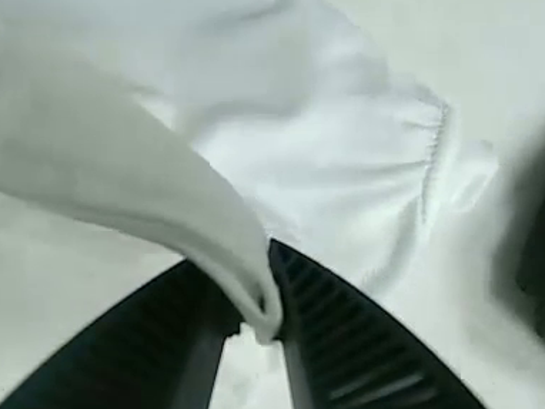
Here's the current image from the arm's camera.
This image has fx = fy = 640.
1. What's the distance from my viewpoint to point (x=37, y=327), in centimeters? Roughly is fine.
Looks like 21cm.
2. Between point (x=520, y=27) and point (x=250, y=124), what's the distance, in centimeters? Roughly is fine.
Best guess: 14cm.
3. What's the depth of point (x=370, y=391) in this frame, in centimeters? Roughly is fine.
About 9cm from the camera.
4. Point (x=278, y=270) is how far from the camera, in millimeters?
129mm, roughly.
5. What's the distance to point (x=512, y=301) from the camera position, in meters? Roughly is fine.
Around 0.26m.
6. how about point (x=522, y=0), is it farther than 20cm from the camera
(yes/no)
Yes
